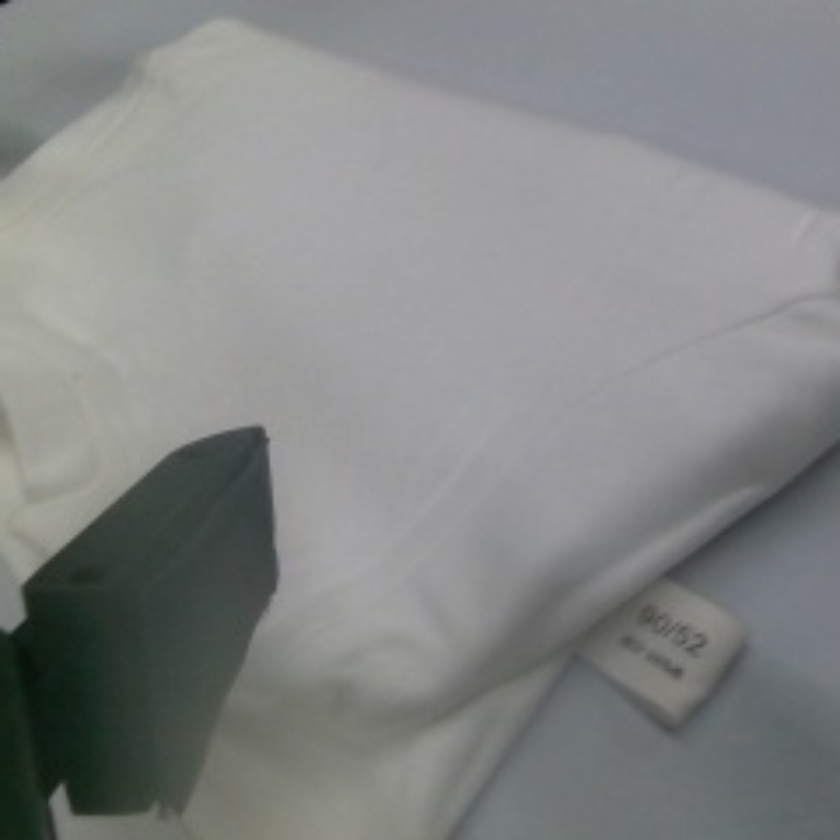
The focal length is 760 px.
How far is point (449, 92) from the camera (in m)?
0.270
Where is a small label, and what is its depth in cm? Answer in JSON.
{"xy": [663, 649], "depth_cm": 13.3}
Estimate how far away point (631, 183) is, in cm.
20.0
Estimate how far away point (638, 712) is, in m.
0.130
